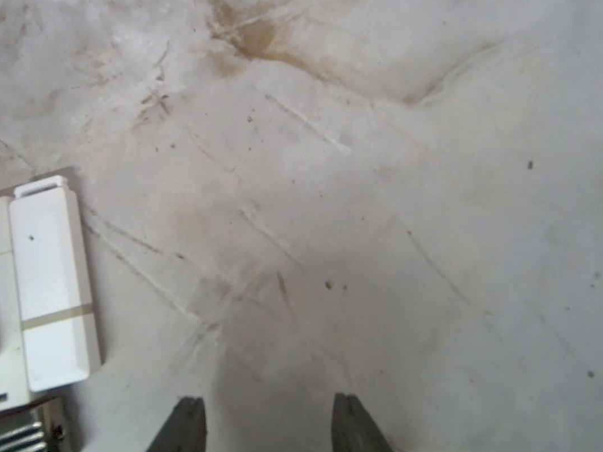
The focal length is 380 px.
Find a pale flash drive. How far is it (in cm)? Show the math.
Pixel: (43, 210)
Endpoints: (17, 287), (88, 278)
Apparent size = √((88 − 17)² + (287 − 278)²) = 72 px
True size ≈ 2.0 cm
Depth = focal length × true size / apparent size = 380 × 2.0 / 72 = 10.6 cm
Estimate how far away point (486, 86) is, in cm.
11.1
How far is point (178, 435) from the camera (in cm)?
7.8
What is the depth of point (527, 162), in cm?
10.7
